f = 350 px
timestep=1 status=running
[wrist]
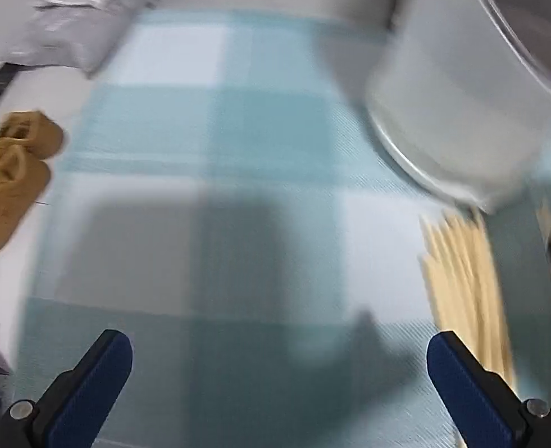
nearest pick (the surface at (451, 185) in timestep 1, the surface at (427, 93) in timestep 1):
the surface at (427, 93) in timestep 1
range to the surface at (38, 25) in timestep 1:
70 centimeters
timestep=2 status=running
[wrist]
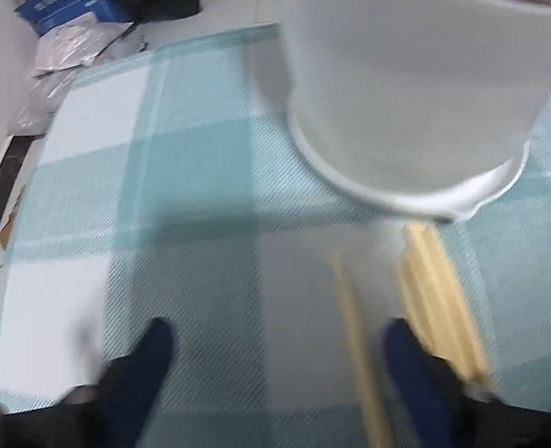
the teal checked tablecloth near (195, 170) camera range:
17 centimeters
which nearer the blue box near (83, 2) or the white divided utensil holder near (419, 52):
the white divided utensil holder
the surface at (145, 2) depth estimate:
93 centimeters
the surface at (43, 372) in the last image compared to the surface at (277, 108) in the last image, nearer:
the surface at (43, 372) in the last image
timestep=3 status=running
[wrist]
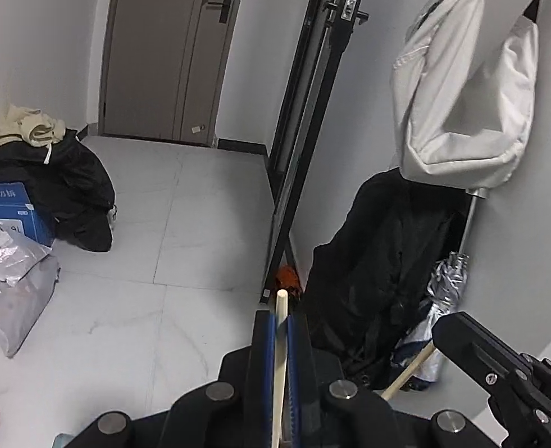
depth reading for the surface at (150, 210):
157 centimeters
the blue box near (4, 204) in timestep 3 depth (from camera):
91 centimeters
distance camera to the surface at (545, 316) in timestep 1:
15 centimeters
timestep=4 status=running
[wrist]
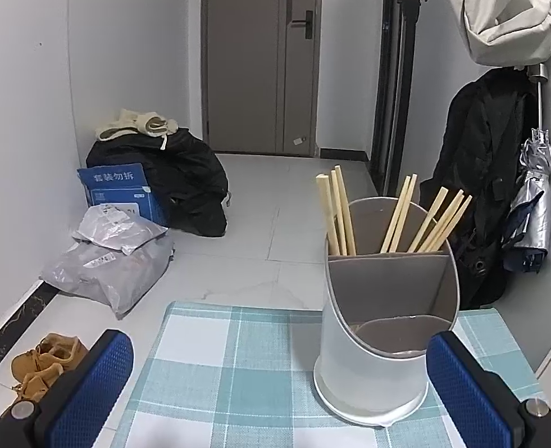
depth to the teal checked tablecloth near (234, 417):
28 centimeters
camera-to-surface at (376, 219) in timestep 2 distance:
14 centimeters
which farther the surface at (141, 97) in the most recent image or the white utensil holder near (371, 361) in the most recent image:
the surface at (141, 97) in the most recent image
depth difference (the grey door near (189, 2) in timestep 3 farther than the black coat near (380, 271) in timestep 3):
139 centimeters
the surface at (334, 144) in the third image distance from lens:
108 centimeters
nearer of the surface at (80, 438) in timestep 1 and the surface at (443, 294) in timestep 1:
the surface at (80, 438) in timestep 1
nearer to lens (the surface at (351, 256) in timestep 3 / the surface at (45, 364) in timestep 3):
the surface at (351, 256) in timestep 3
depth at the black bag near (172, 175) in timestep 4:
125 centimeters
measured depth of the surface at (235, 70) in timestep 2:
20 centimeters
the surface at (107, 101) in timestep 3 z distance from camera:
213 centimeters
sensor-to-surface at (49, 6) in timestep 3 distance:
113 centimeters
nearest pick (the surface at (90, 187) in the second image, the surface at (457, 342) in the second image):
the surface at (457, 342) in the second image
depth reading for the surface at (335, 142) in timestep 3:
107 centimeters
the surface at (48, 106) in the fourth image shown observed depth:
95 centimeters
